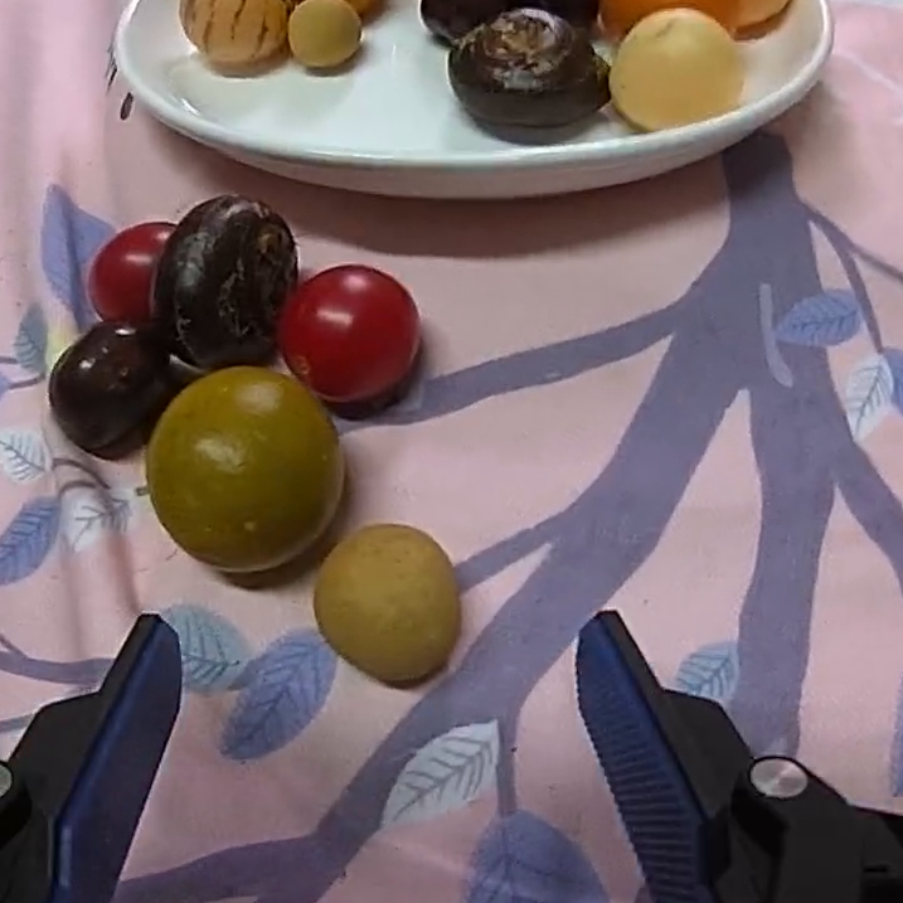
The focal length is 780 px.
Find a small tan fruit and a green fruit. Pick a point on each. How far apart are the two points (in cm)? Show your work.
Small tan fruit: at (386, 602), depth ≈ 12.9 cm
Green fruit: at (244, 470), depth ≈ 13.7 cm
Offset across the image ≈ 3.3 cm
Depth offset = 13.7 - 12.9 = 0.8 cm
Straight-line distance = √(offset across the image² + depth offset²) = √(3.3² + 0.8²) = 3.4 cm
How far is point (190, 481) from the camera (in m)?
0.14
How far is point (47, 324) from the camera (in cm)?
19.5
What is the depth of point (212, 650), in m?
0.15
